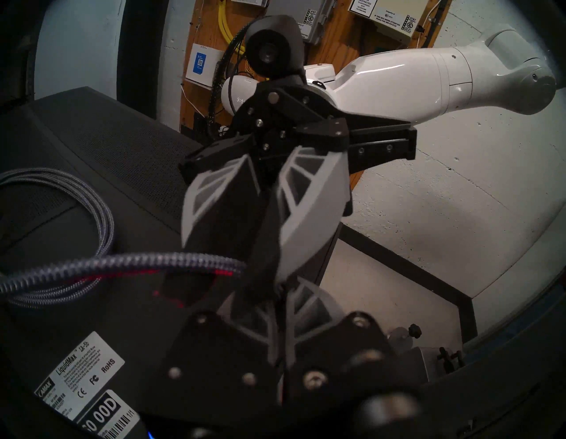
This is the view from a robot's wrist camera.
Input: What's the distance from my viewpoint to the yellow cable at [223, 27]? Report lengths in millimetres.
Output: 937 millimetres
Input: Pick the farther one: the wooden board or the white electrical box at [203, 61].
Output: The white electrical box
